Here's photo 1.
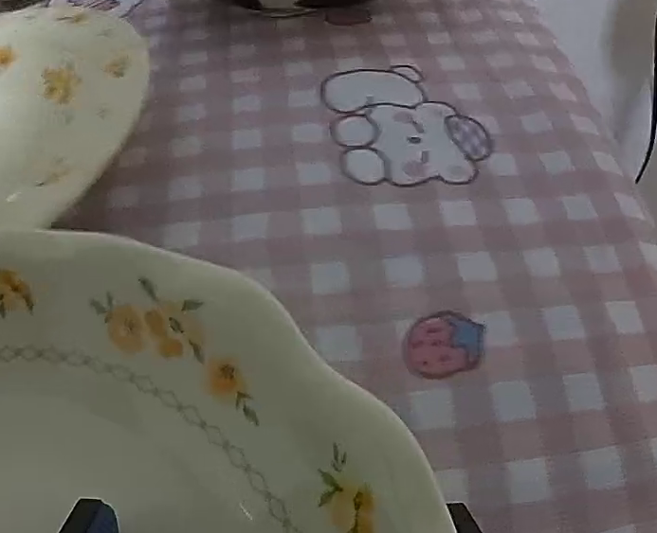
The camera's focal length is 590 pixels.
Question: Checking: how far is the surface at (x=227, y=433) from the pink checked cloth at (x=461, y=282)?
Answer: 10.2 centimeters

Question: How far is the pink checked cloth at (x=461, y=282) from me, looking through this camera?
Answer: 18.7 centimeters

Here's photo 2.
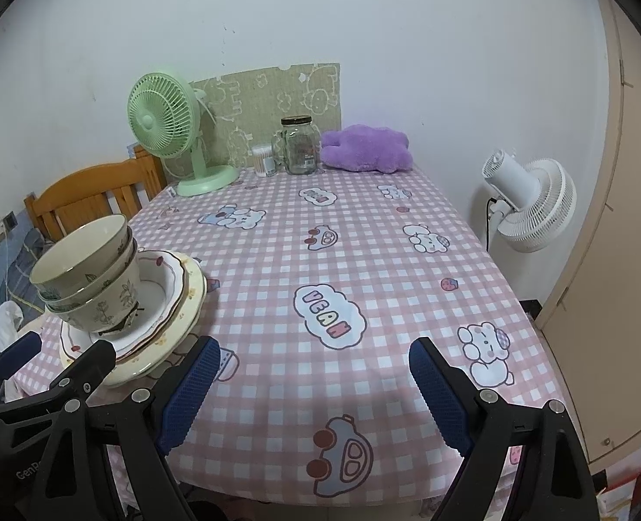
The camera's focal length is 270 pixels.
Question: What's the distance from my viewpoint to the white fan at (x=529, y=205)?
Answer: 52.7 centimeters

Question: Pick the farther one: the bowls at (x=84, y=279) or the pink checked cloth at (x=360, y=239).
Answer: The pink checked cloth

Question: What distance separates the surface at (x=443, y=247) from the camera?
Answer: 36.4 centimeters

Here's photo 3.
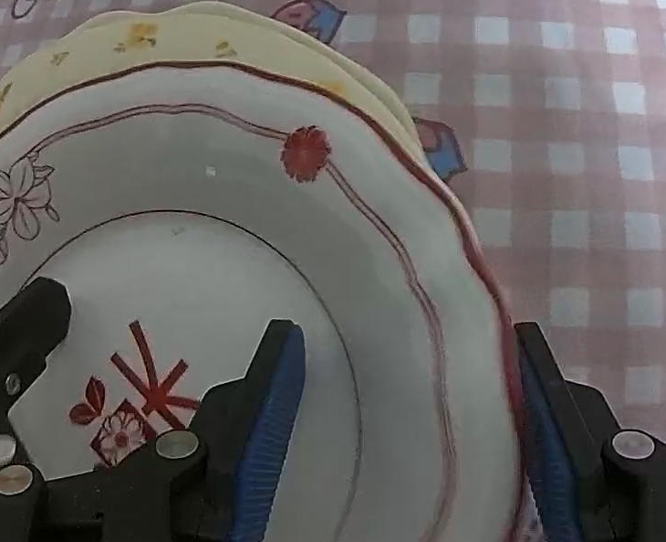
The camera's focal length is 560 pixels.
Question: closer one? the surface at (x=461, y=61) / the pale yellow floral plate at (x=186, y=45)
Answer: The pale yellow floral plate at (x=186, y=45)

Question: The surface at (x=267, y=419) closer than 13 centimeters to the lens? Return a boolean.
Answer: True

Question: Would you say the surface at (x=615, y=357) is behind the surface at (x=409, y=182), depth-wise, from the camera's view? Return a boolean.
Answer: True

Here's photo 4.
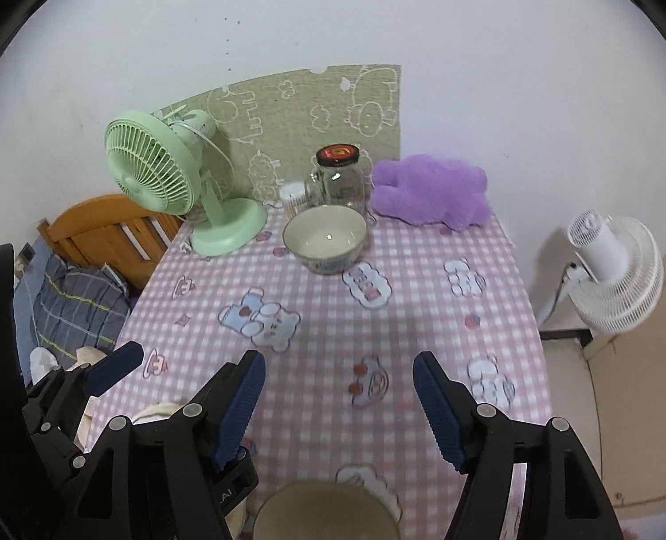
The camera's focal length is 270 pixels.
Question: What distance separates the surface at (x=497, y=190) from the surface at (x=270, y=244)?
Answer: 49.5 centimeters

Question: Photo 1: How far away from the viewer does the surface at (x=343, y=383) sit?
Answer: 10.2 centimeters

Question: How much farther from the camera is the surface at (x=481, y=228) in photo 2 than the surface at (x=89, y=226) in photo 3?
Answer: 67.1 centimeters

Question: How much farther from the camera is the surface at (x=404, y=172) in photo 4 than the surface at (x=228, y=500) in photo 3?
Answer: 38.7 centimeters

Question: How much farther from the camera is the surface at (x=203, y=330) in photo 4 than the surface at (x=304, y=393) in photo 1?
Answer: 28.4 centimeters

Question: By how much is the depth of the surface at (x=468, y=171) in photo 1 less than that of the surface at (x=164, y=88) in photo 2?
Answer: 17.3 centimeters

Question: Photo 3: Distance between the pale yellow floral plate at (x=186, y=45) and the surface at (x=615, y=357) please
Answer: 15.7 centimeters

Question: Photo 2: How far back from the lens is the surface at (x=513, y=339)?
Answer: 22.5 centimeters

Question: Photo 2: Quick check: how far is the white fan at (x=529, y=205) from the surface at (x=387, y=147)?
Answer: 40.5 centimeters

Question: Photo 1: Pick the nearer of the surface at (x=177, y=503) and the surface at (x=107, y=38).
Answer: The surface at (x=177, y=503)

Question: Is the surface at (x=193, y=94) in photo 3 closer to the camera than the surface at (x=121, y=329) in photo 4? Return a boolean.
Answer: True

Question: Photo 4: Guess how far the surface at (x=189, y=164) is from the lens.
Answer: 32.8 centimeters

